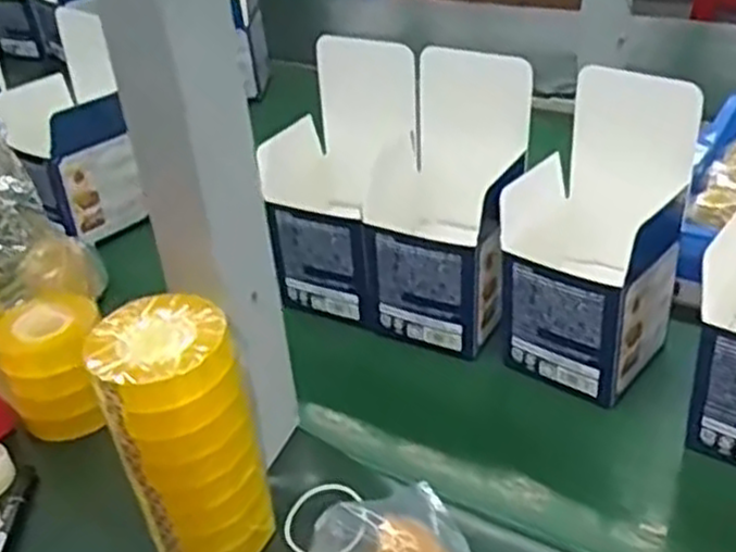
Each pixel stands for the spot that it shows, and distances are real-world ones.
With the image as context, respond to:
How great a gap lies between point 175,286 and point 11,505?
172mm

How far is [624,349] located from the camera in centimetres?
50.3

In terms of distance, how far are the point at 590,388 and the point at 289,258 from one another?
22.7 cm

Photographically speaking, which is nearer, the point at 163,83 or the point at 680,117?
the point at 163,83

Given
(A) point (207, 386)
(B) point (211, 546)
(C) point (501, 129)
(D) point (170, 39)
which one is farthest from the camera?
(C) point (501, 129)

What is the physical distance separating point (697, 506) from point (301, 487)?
0.751 ft

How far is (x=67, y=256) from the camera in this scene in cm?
60.5

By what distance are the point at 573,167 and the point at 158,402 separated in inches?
12.14

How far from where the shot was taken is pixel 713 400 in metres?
0.459

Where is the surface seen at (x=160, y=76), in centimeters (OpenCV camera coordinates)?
(-8.4, -8.1, 34.5)

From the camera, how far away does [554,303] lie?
503mm

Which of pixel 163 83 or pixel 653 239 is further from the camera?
pixel 653 239

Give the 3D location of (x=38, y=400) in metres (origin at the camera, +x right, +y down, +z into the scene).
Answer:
(-0.196, 0.074, 0.506)

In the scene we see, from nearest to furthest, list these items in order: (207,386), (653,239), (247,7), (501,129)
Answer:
(207,386) < (653,239) < (501,129) < (247,7)

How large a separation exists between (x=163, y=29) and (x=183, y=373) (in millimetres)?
141

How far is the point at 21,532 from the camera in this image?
46.1 cm

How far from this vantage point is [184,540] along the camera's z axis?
419mm

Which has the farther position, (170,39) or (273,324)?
(273,324)

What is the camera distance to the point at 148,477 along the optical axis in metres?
0.394

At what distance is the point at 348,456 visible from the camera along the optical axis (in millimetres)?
486

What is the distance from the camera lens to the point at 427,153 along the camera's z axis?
23.09 inches

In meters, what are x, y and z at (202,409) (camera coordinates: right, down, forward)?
(-0.074, 0.060, 0.379)

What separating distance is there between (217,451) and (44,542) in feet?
0.444
